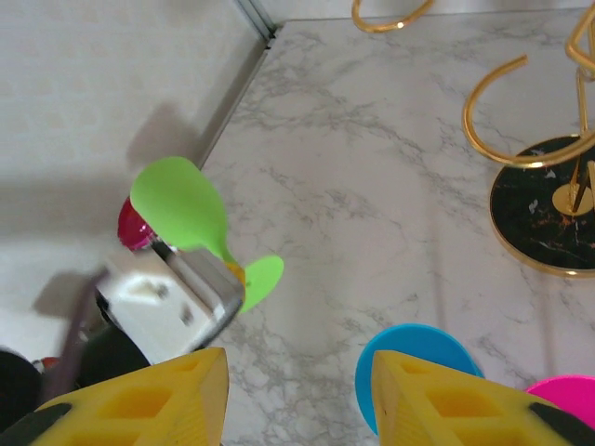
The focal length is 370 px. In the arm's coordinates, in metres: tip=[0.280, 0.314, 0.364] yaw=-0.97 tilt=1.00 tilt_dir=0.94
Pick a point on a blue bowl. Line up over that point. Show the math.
Blue bowl: at (422, 341)
Where the gripper would land: (459, 404)
Error right in the picture ≈ 0.000 m
Error up in the picture ≈ 0.036 m
Picture right, in the arm's axes = (cos(yaw), sin(yaw)) = (cos(-0.97), sin(-0.97)) = (0.565, -0.825)
Picture up, in the arm's axes = (-sin(yaw), cos(yaw)) = (0.825, 0.565)
Move = error right × picture right + error up × picture up = 0.000 × (0.565, -0.825) + 0.036 × (0.825, 0.565) = (0.030, 0.020) m
New position = tip + move = (0.280, 0.314) + (0.030, 0.020) = (0.310, 0.334) m
Length of the move = √(0.030² + 0.020²) = 0.036 m
Lined up before moving (within 0.02 m)? 0.036 ≥ 0.02, so no
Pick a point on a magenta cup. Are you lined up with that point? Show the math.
Magenta cup: at (571, 392)
Where the gripper would land: (459, 404)
Error right in the picture ≈ 0.079 m
Error up in the picture ≈ 0.002 m
Picture right, in the arm's axes = (cos(yaw), sin(yaw)) = (cos(-0.97), sin(-0.97)) = (0.565, -0.825)
Picture up, in the arm's axes = (-sin(yaw), cos(yaw)) = (0.825, 0.565)
Move = error right × picture right + error up × picture up = 0.079 × (0.565, -0.825) + 0.002 × (0.825, 0.565) = (0.046, -0.064) m
New position = tip + move = (0.280, 0.314) + (0.046, -0.064) = (0.326, 0.250) m
Length of the move = √(0.046² + (-0.064)²) = 0.079 m
Lined up (within 0.02 m)? 0.079 ≥ 0.02, so no
